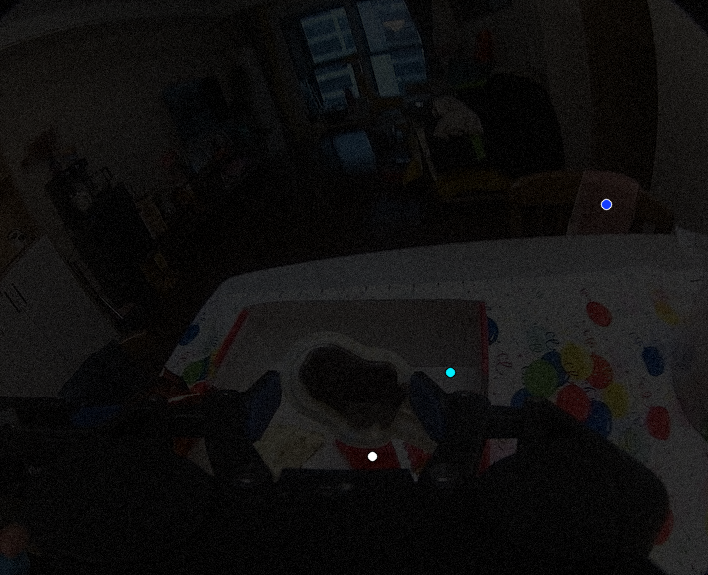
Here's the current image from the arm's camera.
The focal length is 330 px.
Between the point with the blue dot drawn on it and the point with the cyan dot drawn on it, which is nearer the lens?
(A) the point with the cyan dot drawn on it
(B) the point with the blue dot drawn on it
A
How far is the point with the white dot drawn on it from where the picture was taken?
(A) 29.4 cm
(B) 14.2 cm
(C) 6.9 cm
A
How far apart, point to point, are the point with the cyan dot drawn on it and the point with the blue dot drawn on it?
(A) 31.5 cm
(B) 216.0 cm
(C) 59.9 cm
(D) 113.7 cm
C
